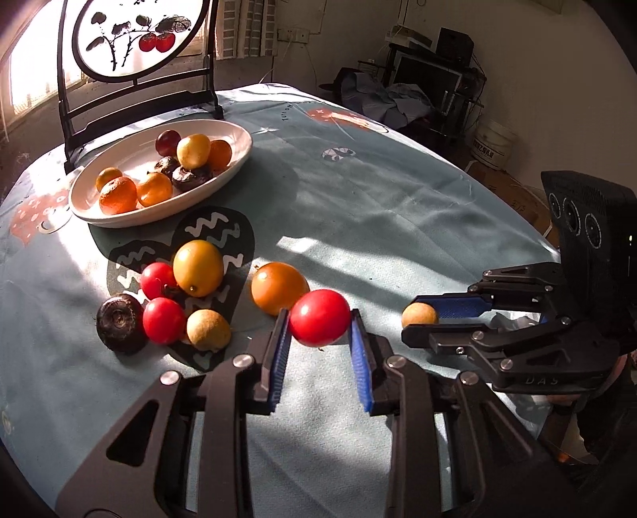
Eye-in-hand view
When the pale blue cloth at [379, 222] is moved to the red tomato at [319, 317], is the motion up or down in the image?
down
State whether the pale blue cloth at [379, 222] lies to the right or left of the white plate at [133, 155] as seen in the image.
right
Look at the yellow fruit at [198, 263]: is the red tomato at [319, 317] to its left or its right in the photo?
right
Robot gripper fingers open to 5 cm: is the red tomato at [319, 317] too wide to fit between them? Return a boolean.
False
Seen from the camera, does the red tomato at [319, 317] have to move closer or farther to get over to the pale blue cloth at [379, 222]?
farther
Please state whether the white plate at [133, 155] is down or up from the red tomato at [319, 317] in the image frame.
up
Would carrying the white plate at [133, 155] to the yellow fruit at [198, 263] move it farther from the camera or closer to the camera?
closer
